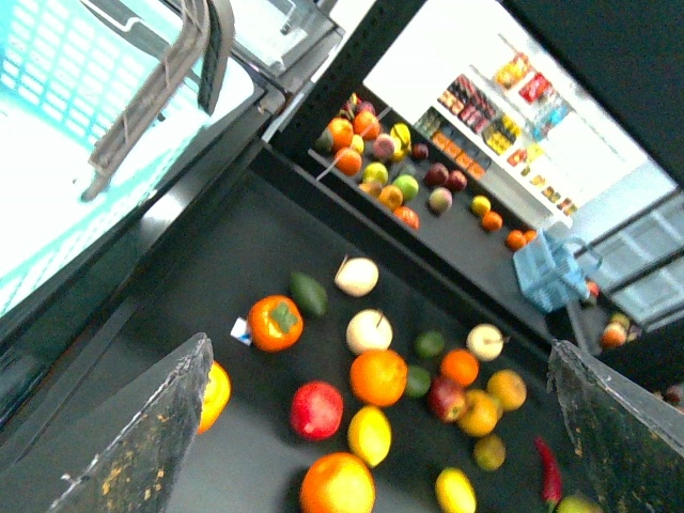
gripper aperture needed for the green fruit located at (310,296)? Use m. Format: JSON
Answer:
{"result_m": 0.063}
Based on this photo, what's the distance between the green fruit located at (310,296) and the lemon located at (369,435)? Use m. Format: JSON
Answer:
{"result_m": 0.250}
